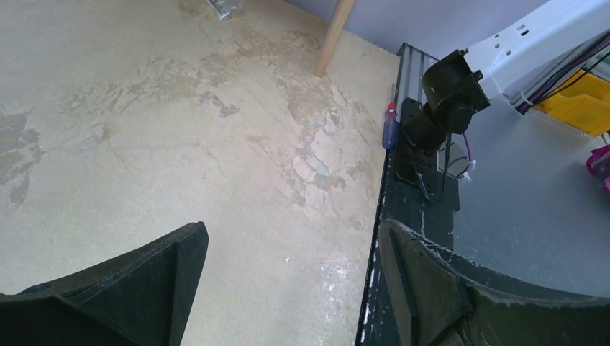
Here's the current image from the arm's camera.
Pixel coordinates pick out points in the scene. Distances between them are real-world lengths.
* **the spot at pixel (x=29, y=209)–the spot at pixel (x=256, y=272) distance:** 22.9 cm
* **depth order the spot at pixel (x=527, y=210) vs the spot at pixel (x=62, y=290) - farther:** the spot at pixel (x=527, y=210)
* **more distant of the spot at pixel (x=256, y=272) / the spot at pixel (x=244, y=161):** the spot at pixel (x=244, y=161)
